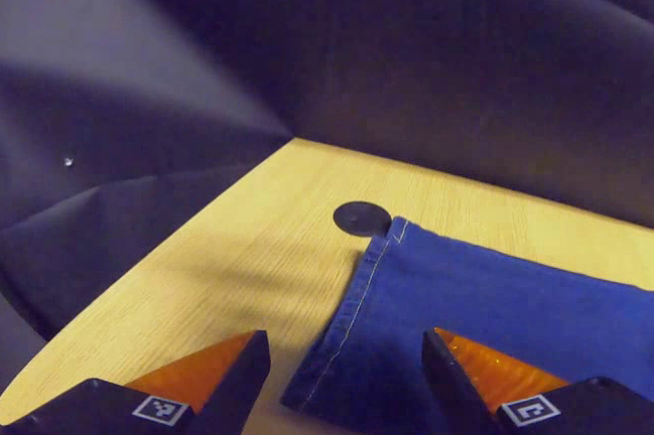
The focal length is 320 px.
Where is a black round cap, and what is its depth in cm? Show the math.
Location: (361, 216)
Edges: (334, 219), (391, 219)
Apparent size = 391 − 334 = 57 px
Actual size ≈ 5.2 cm
Depth = focal length × actual size ÷ apparent size = 320 × 5.2 ÷ 57 = 29.2 cm
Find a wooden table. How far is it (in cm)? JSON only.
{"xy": [229, 253], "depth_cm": 23.8}
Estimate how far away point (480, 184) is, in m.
0.36
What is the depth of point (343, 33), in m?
0.28
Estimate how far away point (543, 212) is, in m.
0.32
